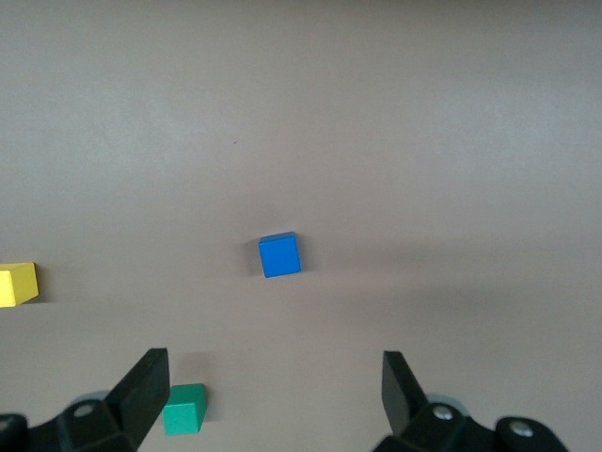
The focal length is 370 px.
Which of the cube at column 184, row 409 or the blue block at column 278, row 251 leaves more empty space between itself and the top of the image?
Answer:
The cube
If a robot told to pick up whichever of the cube at column 184, row 409 or the blue block at column 278, row 251 is on the right grabbed the wrong one, which did it grab?
Answer:
The cube
Along the image's horizontal, which way should someone push the cube at column 184, row 409 to move it toward the blue block at column 278, row 251, right or left?
Answer:
Right
If a loop walks image rows from top to bottom, which of the blue block at column 278, row 251 or the cube at column 184, row 409 does it hit last?
Answer:
The cube
